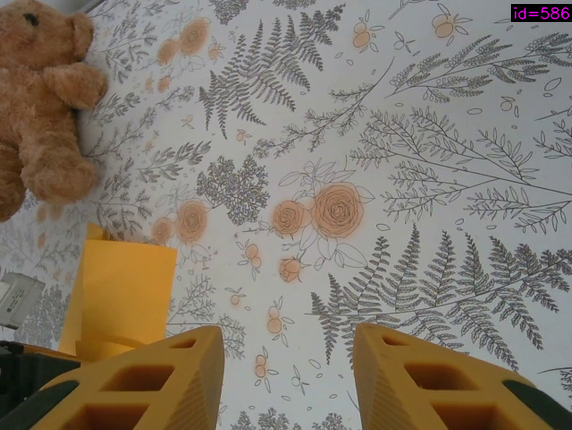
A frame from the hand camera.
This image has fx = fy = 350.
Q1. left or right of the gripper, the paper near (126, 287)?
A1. left

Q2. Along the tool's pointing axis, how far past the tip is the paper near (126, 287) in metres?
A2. 0.216

